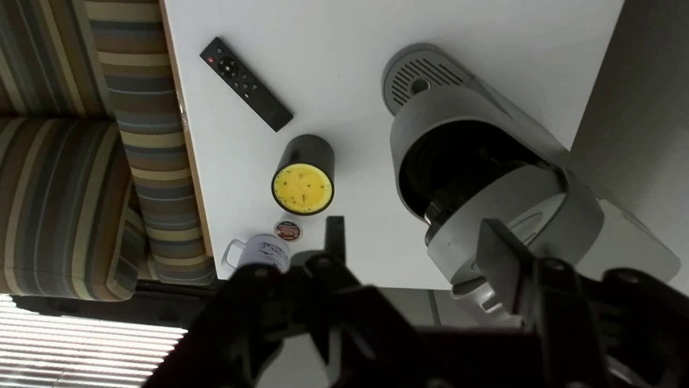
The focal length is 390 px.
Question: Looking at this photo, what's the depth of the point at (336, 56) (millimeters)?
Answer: approx. 566 mm

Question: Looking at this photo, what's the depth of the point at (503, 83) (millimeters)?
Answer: approx. 586 mm

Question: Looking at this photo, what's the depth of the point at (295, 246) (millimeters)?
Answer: approx. 750 mm

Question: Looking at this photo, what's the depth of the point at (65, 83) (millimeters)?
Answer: approx. 862 mm

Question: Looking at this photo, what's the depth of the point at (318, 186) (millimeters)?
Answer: approx. 567 mm

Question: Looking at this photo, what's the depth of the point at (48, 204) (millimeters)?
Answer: approx. 771 mm

